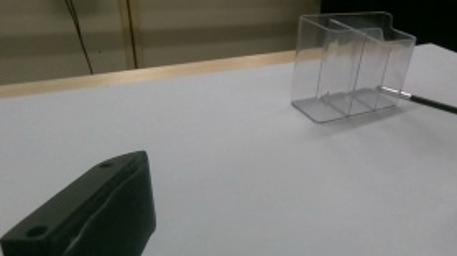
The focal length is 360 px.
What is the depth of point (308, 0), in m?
1.808
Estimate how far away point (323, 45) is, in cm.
34.4
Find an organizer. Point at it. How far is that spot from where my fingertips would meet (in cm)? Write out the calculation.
Where the fingertips would meet: pixel (313, 165), depth ≈ 11.4 cm
Organizer: pixel (354, 51), depth ≈ 35.4 cm
Ahead = object depth - fingertip depth = 35.4 - 11.4 = 24.0 cm
Right of the fingertips ≈ 6.1 cm
Down from the fingertips ≈ -9.7 cm
Total distance = sqrt(ahead^2 + right^2 + down^2) = sqrt(24.0^2 + 6.1^2 + (-9.7)^2) = 26.6 cm
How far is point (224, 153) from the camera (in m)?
0.320
